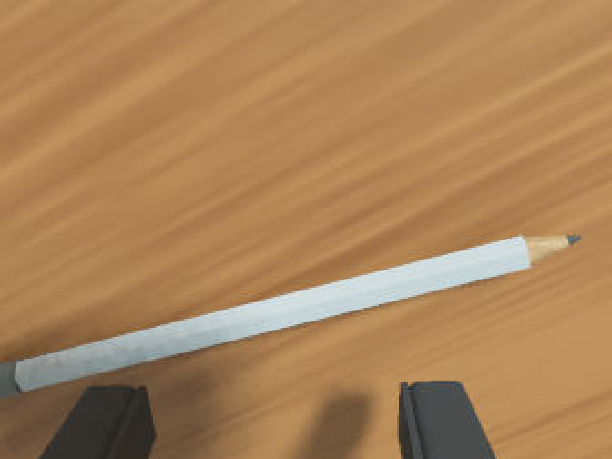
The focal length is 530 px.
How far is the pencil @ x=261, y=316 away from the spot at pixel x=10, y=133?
It's about 6 centimetres.
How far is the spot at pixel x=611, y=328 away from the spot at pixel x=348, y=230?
It's about 6 centimetres.
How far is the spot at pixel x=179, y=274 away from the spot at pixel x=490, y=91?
It's about 7 centimetres.
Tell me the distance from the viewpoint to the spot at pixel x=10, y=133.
Its depth is about 10 centimetres.
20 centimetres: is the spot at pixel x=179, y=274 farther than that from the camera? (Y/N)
N
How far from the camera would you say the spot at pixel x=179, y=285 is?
Depth: 11 centimetres.
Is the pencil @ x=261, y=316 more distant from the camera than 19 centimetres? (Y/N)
N
